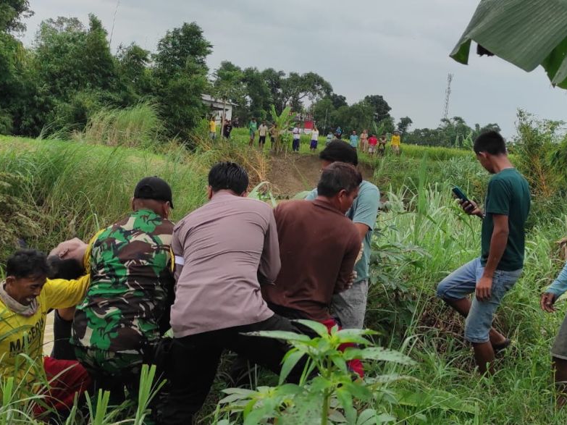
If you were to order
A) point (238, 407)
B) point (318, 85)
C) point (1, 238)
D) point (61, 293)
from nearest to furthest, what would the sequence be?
point (238, 407) < point (61, 293) < point (1, 238) < point (318, 85)

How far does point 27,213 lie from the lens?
22.9ft

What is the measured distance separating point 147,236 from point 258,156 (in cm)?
1481

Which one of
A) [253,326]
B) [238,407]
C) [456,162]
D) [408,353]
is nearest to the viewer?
[238,407]

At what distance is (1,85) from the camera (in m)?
15.1

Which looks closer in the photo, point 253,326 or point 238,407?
point 238,407

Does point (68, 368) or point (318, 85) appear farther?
point (318, 85)

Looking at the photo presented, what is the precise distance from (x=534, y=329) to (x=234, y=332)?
2.64m

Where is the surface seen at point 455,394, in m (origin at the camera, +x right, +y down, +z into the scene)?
(0.93, 0.99, 3.11)

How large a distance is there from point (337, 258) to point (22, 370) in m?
1.57

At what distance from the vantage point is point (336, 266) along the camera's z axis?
9.00 feet

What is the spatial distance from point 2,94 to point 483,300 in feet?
50.0

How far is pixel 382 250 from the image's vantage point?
382 cm

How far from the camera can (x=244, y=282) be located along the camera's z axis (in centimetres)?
248

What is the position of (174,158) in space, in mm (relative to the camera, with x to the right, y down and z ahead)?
(-1666, -816, 8712)

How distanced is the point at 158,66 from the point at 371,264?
17.4 m

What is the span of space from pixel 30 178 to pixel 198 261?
5462mm

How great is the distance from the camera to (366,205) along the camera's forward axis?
10.6 feet

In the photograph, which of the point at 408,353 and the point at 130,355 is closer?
the point at 130,355

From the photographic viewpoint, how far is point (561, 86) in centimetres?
214

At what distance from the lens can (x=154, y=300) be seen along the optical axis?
280 cm

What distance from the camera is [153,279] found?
2.80 m

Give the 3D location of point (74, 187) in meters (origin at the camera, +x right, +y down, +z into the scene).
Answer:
(-2.65, -0.31, 7.25)
